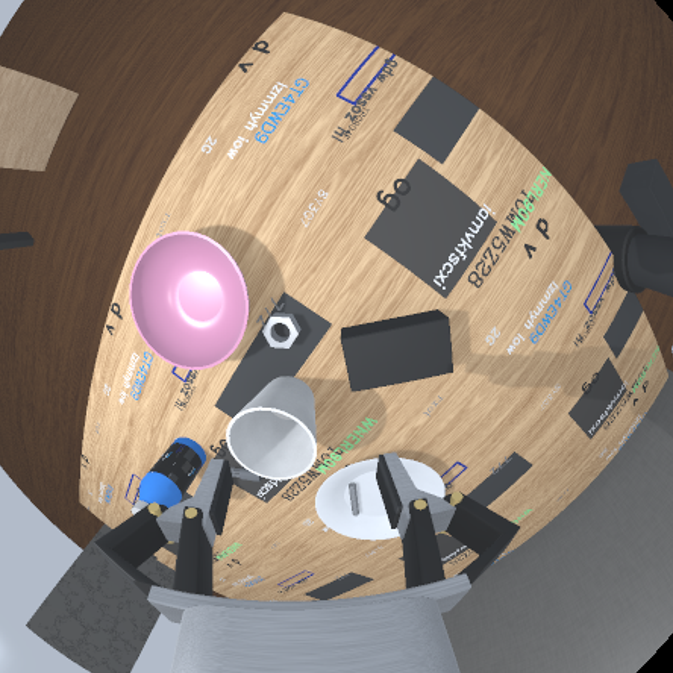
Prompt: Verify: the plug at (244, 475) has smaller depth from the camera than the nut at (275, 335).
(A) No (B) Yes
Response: A

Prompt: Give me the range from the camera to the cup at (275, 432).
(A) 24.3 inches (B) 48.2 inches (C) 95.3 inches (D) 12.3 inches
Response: D

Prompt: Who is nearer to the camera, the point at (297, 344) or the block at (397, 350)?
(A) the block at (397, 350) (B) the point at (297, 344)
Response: A

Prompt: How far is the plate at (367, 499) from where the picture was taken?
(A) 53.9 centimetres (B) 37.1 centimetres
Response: B

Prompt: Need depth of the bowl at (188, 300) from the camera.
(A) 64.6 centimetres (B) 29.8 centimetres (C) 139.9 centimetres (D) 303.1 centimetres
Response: B

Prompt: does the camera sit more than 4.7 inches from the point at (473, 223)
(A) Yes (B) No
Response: A

